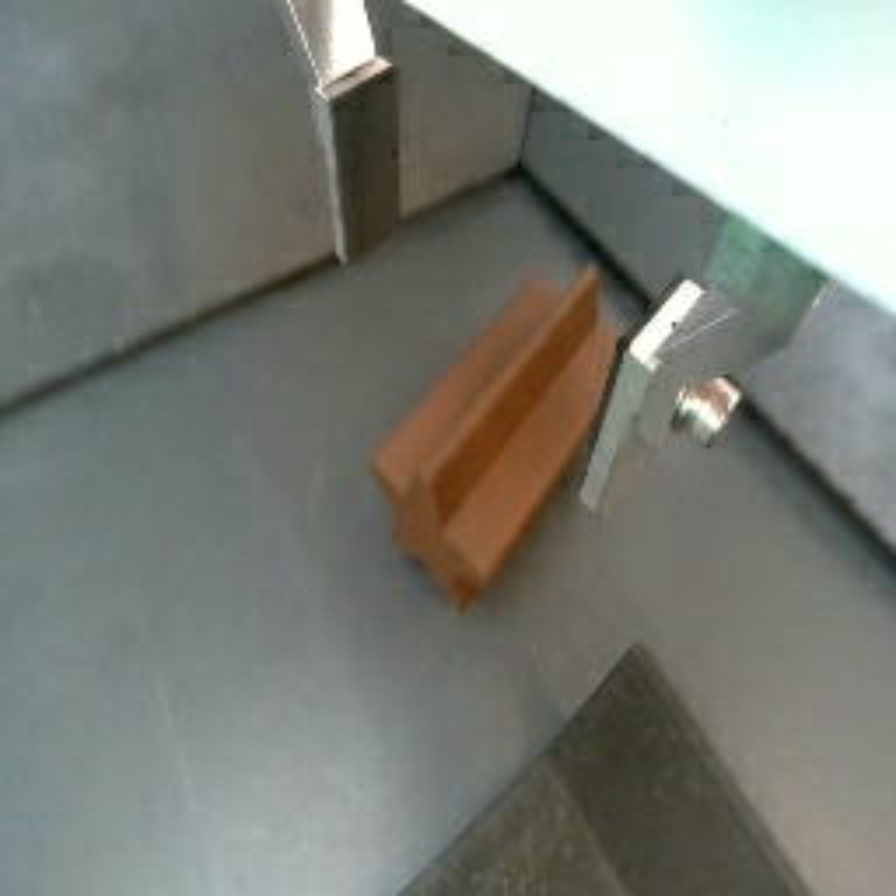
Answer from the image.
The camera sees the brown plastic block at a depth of 0.183m.
